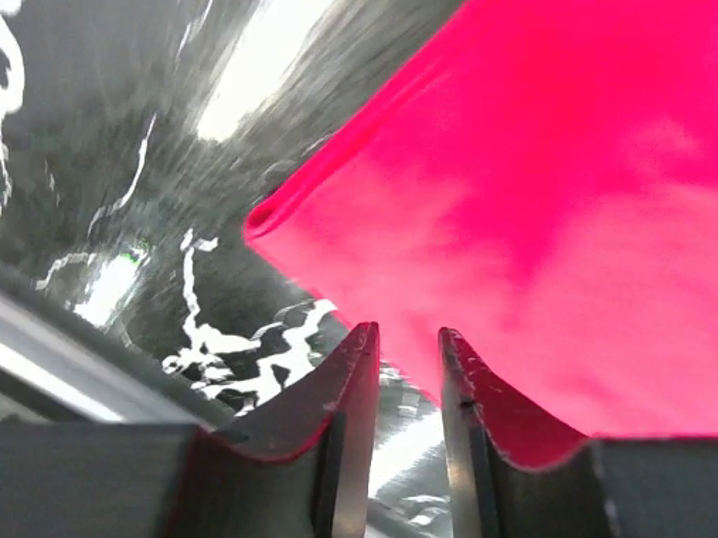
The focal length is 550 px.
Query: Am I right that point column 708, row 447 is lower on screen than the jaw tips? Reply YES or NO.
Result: YES.
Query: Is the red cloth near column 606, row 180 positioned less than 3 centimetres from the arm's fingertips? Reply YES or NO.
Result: NO.
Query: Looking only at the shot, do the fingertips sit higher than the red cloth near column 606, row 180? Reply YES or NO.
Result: NO.
